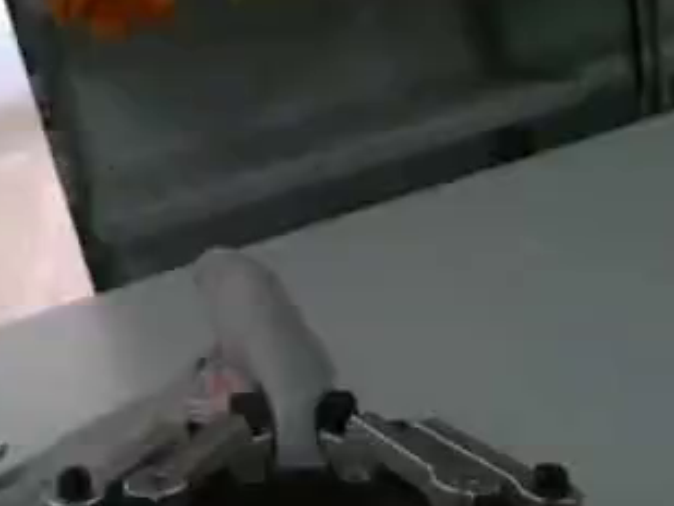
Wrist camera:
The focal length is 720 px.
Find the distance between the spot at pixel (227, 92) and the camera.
147.8 cm from the camera.
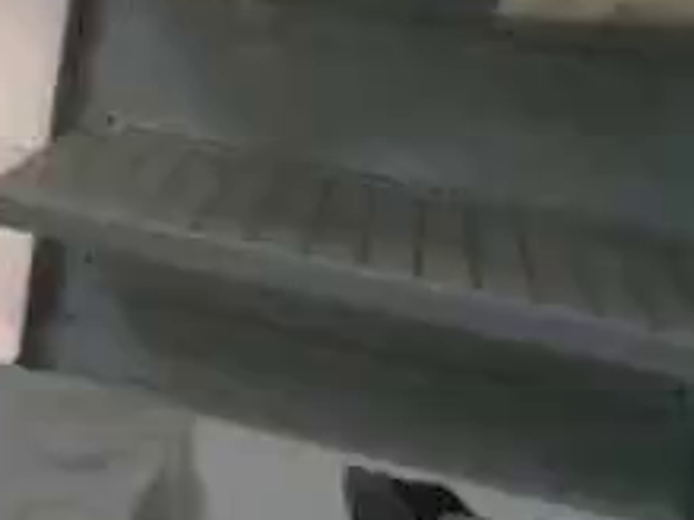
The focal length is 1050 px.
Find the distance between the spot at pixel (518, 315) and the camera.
104.9 cm from the camera.
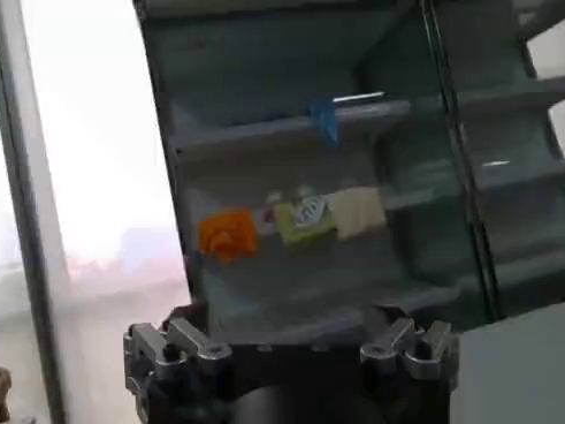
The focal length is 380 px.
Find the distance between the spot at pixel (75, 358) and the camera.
163.1 cm from the camera.
